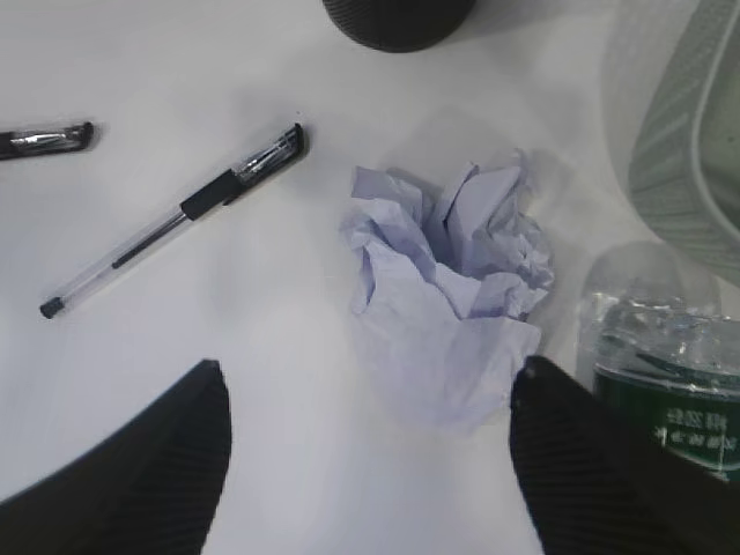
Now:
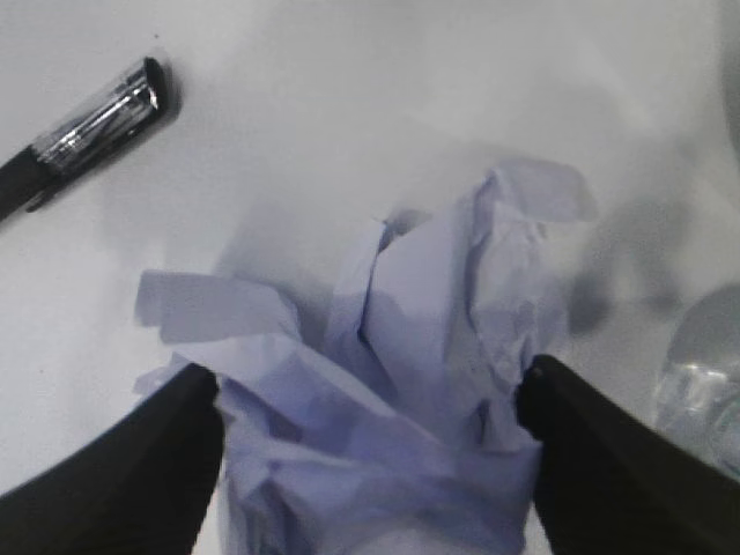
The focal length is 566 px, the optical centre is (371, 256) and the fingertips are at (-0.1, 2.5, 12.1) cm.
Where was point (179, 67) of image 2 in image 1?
[310, 128]
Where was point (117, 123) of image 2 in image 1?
[276, 157]
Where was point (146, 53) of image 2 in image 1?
[294, 121]
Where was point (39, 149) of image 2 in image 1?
[236, 170]
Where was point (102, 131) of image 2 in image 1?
[268, 162]
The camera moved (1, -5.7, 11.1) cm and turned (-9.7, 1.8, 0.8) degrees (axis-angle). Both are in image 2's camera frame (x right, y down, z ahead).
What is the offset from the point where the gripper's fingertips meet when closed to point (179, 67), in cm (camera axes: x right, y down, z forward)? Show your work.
Same point in image 1: (310, 128)
Lens distortion: small
Without the rotation = (310, 128) rotated by (9.7, -1.8, -0.8) degrees = (285, 23)
Disparity in x = 285 − 179 = 106 px
Pixels from centre = 285 − 371 = -86 px
Depth = (focal length × move right − pixels from centre × move ahead) / disparity = (566 × 1 − (-86) × 11.1) / 106 = (566 − (-954.6)) / 106 = 1520.6 / 106 = 14.3 cm
Right of the camera = (x − centre x) × depth / focal length = (179 − 371) × 14.3 / 566 = -4.9 cm
Down from the camera = (y − centre y) × depth / focal length = (67 − 256) × 14.3 / 566 = -4.8 cm
From the fingertips = (right, down, depth) − fingertips = (-4.9, -4.8, 14.3) − (-0.1, 2.5, 12.1) = (-4.8, -7.3, 2.2) cm
Would the fingertips close on that exact spot? no
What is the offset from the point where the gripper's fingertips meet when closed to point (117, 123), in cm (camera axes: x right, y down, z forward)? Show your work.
Same point in image 1: (276, 157)
Lens distortion: small
Without the rotation = (276, 157) rotated by (9.7, -1.8, -0.8) degrees = (251, 55)
Disparity in x = 251 − 117 = 134 px
Pixels from centre = 251 − 371 = -120 px
Depth = (focal length × move right − pixels from centre × move ahead) / disparity = (566 × 1 − (-120) × 11.1) / 134 = (566 − (-1332)) / 134 = 1898 / 134 = 14.2 cm
Right of the camera = (x − centre x) × depth / focal length = (117 − 371) × 14.2 / 566 = -6.4 cm
Down from the camera = (y − centre y) × depth / focal length = (123 − 256) × 14.2 / 566 = -3.3 cm
From the fingertips = (right, down, depth) − fingertips = (-6.4, -3.3, 14.2) − (-0.1, 2.5, 12.1) = (-6.3, -5.8, 2.1) cm
Would the fingertips close on that exact spot? no
